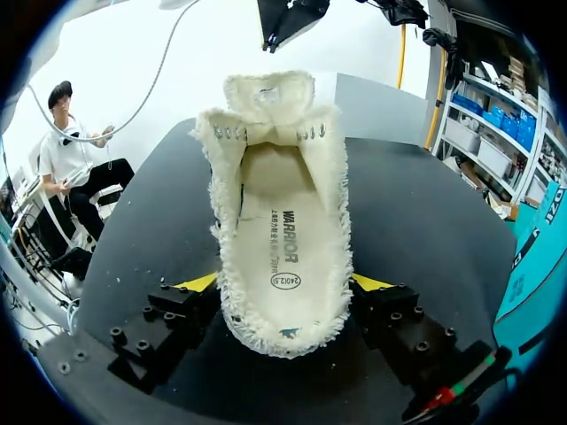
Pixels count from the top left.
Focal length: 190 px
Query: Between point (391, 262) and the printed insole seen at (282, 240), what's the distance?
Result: About 9.7 cm.
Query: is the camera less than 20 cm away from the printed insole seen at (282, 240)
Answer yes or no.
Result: Yes.
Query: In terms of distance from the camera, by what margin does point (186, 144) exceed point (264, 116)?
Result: About 18.3 cm.
